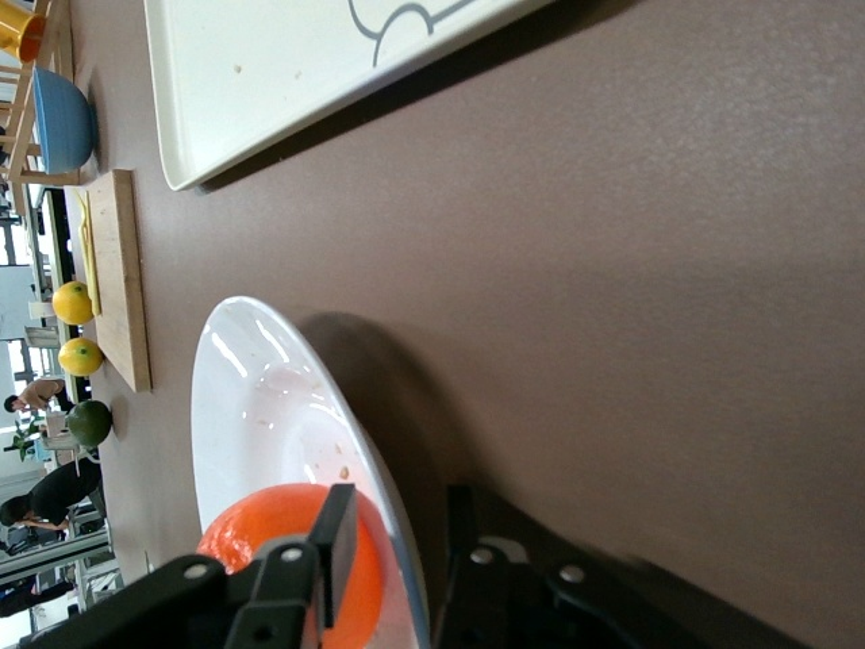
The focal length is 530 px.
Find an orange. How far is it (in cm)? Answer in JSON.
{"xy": [280, 510], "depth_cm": 18.7}
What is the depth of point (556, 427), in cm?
13.2
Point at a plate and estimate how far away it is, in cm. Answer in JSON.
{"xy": [275, 422], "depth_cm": 26.1}
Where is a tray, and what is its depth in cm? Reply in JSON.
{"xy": [248, 73], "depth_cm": 25.6}
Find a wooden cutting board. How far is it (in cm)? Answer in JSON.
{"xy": [122, 325], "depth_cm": 59.9}
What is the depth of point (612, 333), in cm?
11.6
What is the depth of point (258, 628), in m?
0.088
